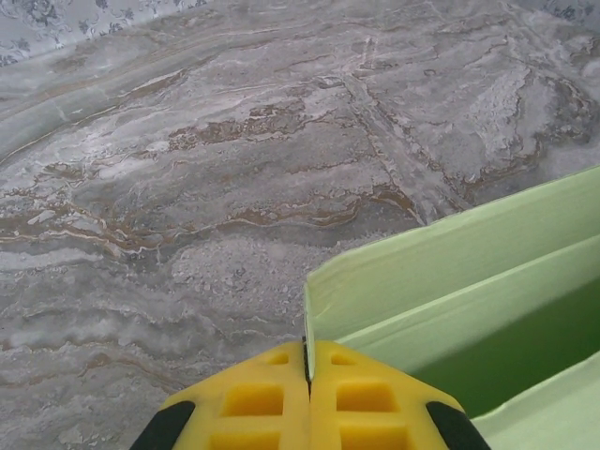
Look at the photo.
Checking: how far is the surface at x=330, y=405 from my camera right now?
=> 61 mm.
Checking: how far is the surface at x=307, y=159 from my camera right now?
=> 284 mm.
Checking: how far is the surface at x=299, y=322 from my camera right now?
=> 206 mm.
